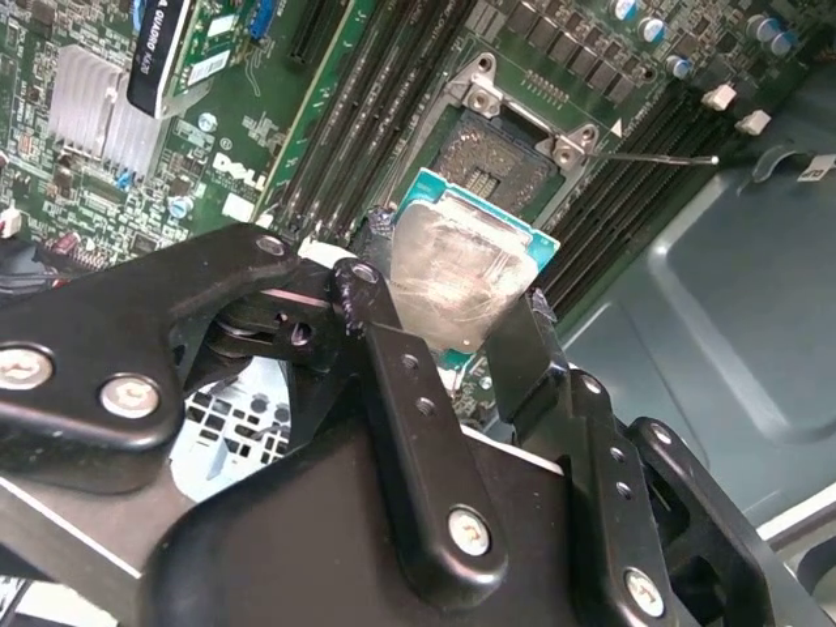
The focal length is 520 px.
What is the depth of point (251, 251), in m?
0.10
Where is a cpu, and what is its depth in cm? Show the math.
Location: (464, 255)
Endpoints: (392, 236), (509, 302)
Apparent size = √((509 − 392)² + (302 − 236)²) = 134 px
True size ≈ 3.9 cm
Distance from the camera = focal length × true size ÷ apparent size = 520 × 3.9 ÷ 134 = 15.1 cm
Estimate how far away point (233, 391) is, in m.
0.34
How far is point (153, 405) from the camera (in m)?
0.06
